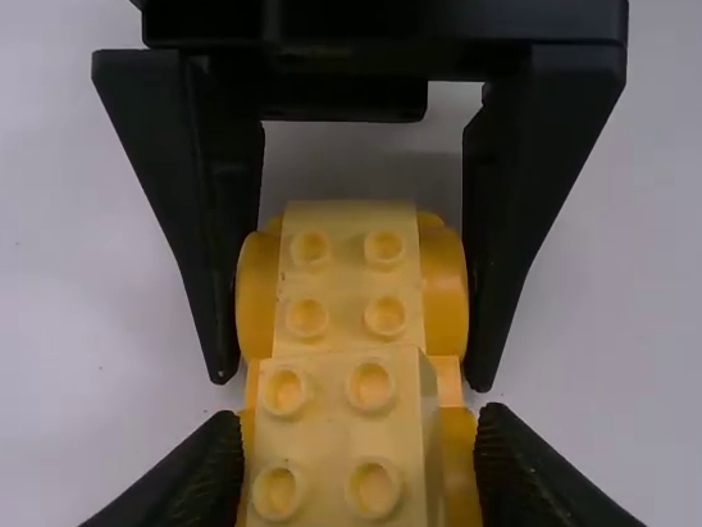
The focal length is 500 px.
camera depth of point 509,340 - 142 millimetres
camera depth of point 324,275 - 111 millimetres
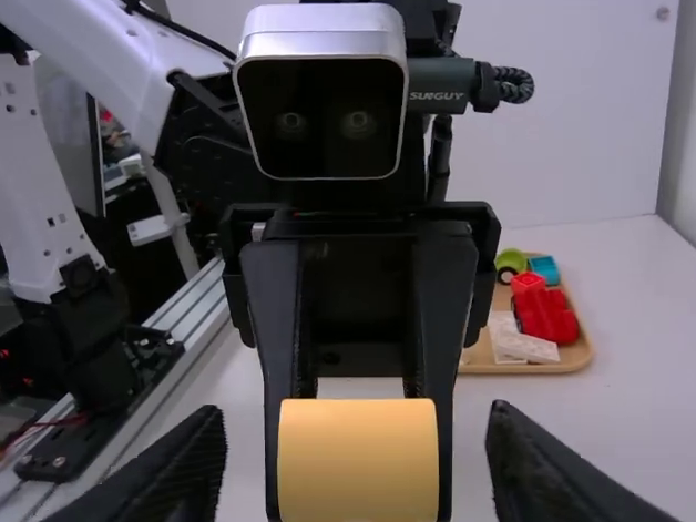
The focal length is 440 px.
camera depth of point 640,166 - 698 millimetres
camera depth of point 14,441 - 446 millimetres
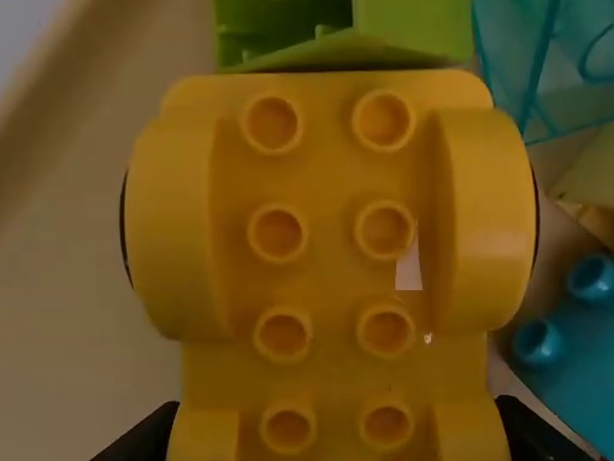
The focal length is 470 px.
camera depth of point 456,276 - 62 millimetres
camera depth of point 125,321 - 99 millimetres
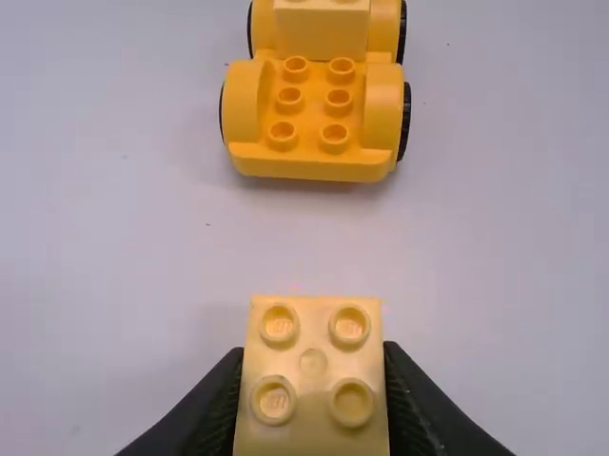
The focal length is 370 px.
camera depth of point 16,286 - 117 millimetres
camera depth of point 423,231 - 122 millimetres
